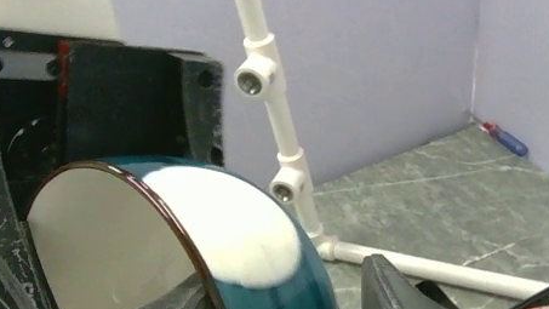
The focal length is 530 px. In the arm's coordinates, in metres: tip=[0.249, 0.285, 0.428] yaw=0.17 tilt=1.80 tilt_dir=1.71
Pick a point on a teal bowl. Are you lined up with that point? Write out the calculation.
Teal bowl: at (142, 219)
Going straight down, the gripper lands at: (300, 264)
Gap right in the picture: about -0.045 m
Gap up in the picture: about 0.011 m
Picture right, in the arm's axes = (cos(yaw), sin(yaw)) = (cos(0.17), sin(0.17)) = (0.986, 0.169)
Picture up, in the arm's axes = (-sin(yaw), cos(yaw)) = (-0.169, 0.986)
Move = gap right * picture right + gap up * picture up = -0.045 * (0.986, 0.169) + 0.011 * (-0.169, 0.986) = (-0.046, 0.003) m
New position = tip + move = (0.249, 0.285) + (-0.046, 0.003) = (0.203, 0.288) m
Distance to move = sqrt((-0.046)^2 + 0.003^2) = 0.046 m
Lined up (within 0.02 m)? 0.046 >= 0.02, so no
